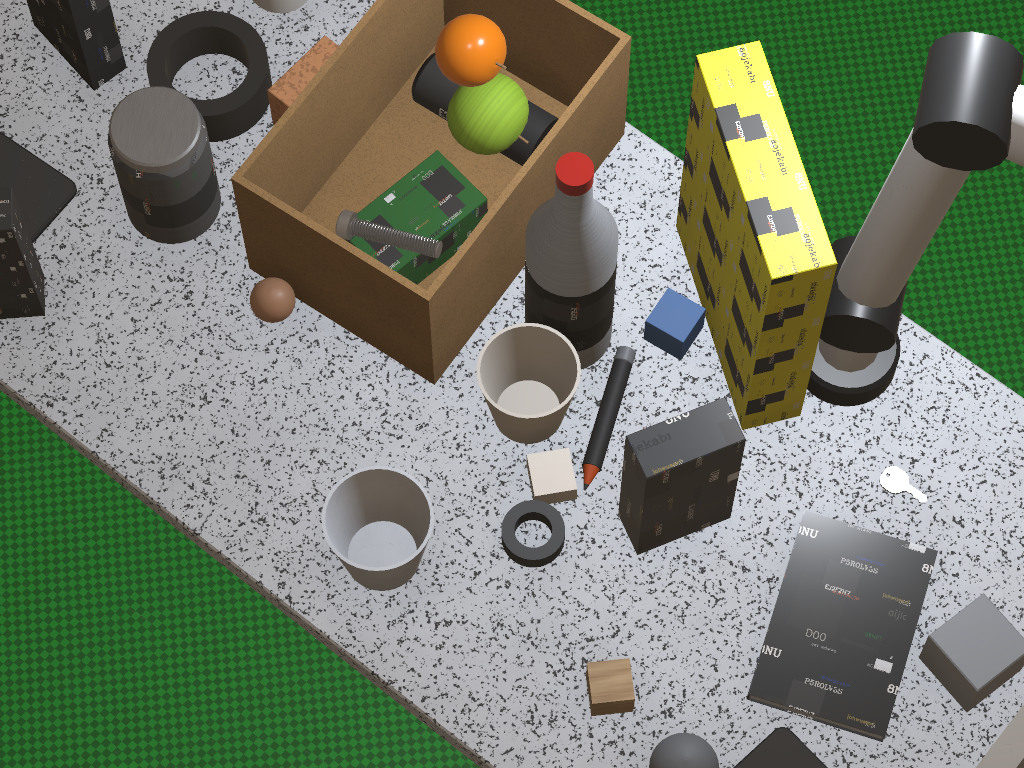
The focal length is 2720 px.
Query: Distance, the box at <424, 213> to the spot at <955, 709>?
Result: 2.0ft
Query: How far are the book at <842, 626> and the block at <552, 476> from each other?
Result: 0.9ft
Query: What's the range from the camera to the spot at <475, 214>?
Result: 7.8ft
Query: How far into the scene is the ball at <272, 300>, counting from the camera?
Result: 7.7ft
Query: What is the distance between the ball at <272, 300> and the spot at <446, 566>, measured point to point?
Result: 0.9ft
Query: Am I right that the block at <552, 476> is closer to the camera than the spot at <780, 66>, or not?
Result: yes
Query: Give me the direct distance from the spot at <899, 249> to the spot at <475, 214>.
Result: 1.4ft
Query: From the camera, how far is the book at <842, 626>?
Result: 7.4ft
